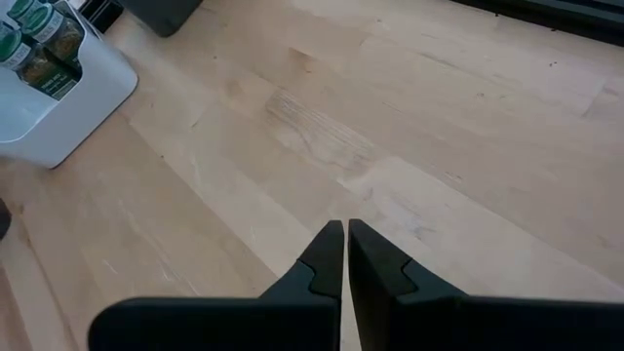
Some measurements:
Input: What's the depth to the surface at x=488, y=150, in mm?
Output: Roughly 238 mm.
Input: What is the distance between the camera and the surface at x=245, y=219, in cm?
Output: Roughly 29.2 cm.
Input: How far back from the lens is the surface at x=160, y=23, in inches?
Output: Roughly 16.6 in.
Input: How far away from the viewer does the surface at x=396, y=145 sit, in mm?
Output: Roughly 266 mm.
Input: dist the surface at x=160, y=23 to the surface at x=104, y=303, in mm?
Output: Roughly 353 mm.
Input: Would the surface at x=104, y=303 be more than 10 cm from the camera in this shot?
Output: Yes.
